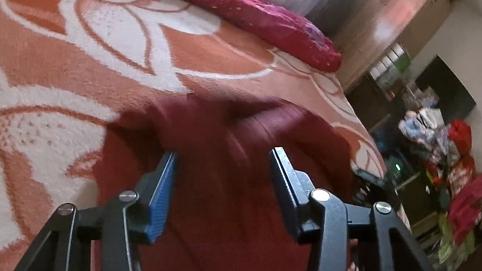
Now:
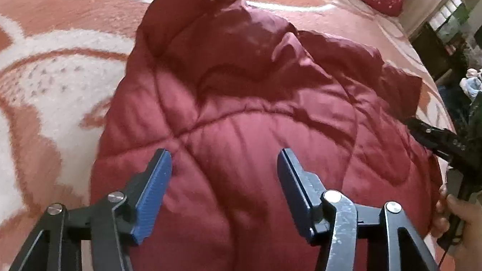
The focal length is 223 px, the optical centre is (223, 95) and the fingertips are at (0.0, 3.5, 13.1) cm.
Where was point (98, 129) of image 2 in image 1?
[80, 179]
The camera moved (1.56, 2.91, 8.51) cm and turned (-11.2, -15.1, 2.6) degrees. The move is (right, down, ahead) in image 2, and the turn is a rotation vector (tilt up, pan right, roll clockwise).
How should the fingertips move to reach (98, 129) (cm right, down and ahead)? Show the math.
Match in image 1: (80, 179)
Lens distortion: too large to triangulate
Depth by eye: about 19.8 cm
Right of the camera: about -12.7 cm
Down from the camera: about 3.4 cm
From the fingertips = (right, down, depth) - fingertips = (-12.7, 3.4, 19.8) - (0.0, 3.5, 13.1) = (-12.7, -0.1, 6.7) cm
Between the fingers? no
